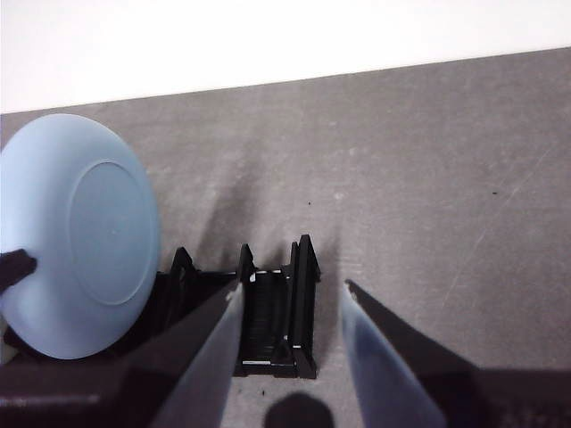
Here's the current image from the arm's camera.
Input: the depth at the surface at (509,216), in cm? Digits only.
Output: 46.1
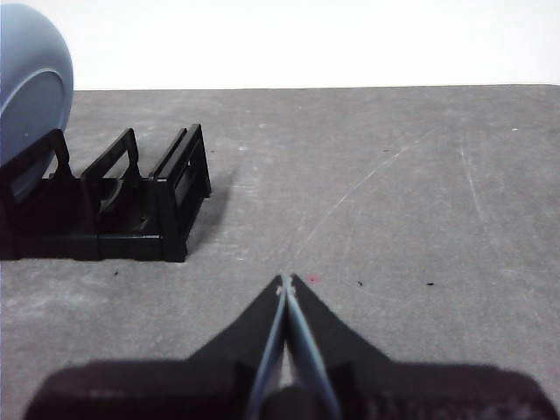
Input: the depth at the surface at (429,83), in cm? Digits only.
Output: 74.6
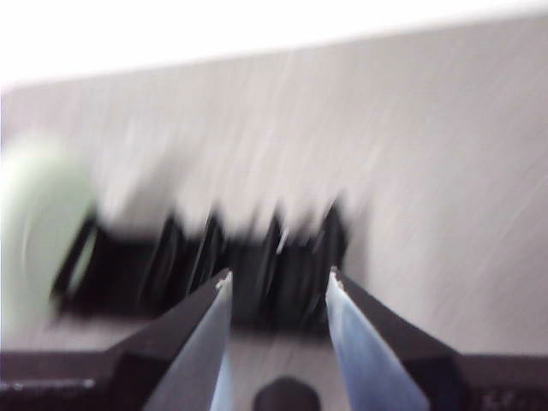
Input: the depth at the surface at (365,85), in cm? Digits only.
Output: 58.9
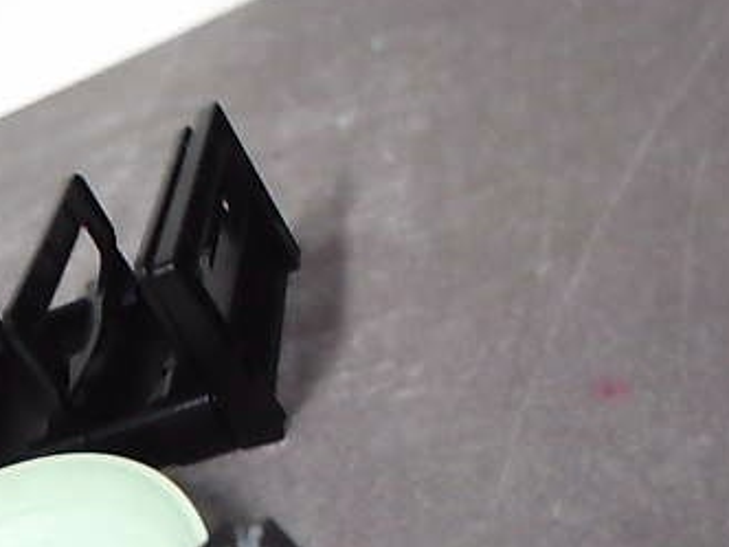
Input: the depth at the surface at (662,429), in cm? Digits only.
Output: 27.7
